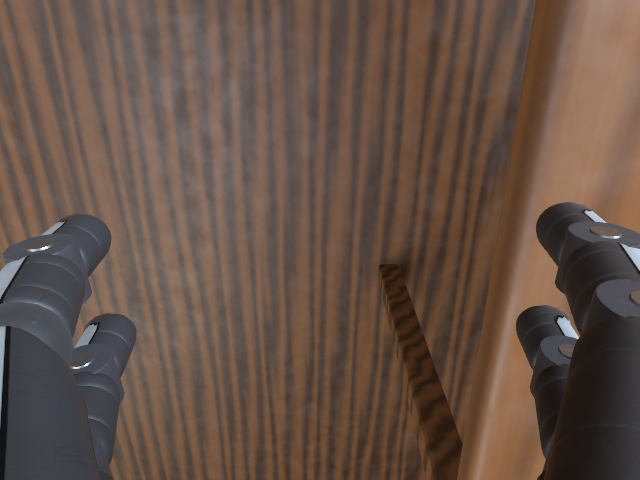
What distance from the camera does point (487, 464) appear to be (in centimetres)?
29.7

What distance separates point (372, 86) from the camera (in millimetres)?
923

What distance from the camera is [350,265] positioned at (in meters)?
1.110

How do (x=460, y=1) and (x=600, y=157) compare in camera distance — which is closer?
(x=600, y=157)

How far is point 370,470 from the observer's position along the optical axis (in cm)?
144.6

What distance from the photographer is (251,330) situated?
1.202m

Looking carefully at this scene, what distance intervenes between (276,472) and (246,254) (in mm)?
864

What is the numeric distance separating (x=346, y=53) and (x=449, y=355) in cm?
89.1

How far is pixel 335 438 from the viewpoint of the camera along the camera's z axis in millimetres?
1382

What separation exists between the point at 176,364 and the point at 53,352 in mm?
1305

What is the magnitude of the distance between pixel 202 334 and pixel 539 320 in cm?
118.3

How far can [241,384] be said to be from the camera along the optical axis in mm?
1288

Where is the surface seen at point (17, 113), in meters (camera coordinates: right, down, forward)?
(-0.704, -0.294, 0.954)

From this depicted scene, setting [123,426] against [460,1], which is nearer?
[460,1]

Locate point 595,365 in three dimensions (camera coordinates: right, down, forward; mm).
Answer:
(41, 19, 61)

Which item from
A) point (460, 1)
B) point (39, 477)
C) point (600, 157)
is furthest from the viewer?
point (460, 1)

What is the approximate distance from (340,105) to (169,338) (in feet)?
2.708

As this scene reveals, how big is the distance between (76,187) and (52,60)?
29.2 centimetres

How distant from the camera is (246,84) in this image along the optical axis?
0.923 meters

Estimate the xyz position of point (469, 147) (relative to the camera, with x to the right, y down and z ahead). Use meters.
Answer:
(0.356, -0.220, 0.977)

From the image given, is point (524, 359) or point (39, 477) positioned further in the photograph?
point (524, 359)

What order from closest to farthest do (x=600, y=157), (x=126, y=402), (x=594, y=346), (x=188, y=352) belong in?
(x=594, y=346)
(x=600, y=157)
(x=188, y=352)
(x=126, y=402)

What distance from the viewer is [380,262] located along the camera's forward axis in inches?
43.54
